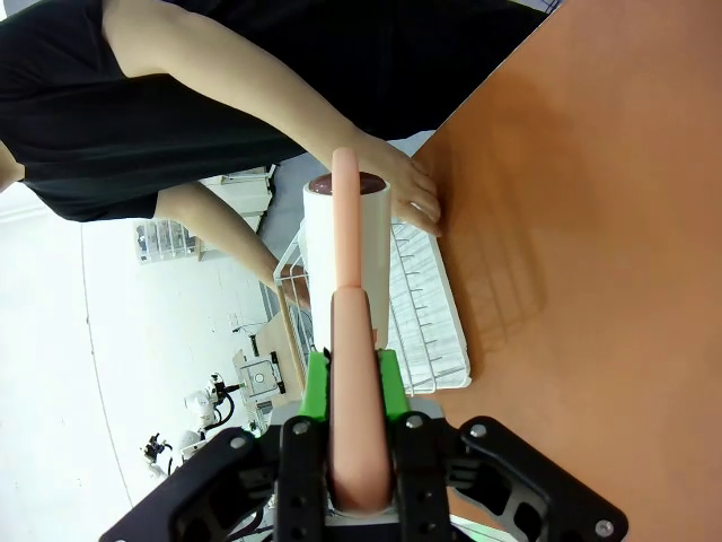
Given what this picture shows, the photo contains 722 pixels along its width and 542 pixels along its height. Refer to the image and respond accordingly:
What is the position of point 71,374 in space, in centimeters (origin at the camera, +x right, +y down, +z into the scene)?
(-392.6, 129.8, 444.7)

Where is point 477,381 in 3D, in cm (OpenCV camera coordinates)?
(16.1, 14.3, 54.4)

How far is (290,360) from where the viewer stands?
210.7 cm

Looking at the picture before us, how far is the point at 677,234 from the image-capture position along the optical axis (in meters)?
0.27

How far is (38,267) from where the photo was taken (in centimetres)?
445.0

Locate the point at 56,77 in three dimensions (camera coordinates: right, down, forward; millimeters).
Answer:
(-402, -264, 383)

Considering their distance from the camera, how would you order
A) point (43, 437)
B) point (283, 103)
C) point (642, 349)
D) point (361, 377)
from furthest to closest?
1. point (43, 437)
2. point (283, 103)
3. point (642, 349)
4. point (361, 377)

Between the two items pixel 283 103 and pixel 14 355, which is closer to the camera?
pixel 283 103

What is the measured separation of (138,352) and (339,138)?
5.52 m

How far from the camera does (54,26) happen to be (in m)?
0.34

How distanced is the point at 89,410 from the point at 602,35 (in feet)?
19.91

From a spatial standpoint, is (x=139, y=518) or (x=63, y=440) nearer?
(x=139, y=518)

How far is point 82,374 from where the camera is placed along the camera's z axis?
4526mm

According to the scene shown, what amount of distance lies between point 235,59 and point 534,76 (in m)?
0.34

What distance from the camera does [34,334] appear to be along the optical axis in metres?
4.28

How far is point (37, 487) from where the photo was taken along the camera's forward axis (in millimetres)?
3809

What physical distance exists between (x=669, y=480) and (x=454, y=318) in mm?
352

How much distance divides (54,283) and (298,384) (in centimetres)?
468.4

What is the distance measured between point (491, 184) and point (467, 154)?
0.06 meters

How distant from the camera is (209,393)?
2.02 meters

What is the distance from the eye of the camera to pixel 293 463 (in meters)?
0.09

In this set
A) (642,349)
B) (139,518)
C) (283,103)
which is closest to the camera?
(139,518)

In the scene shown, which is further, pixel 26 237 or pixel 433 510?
pixel 26 237
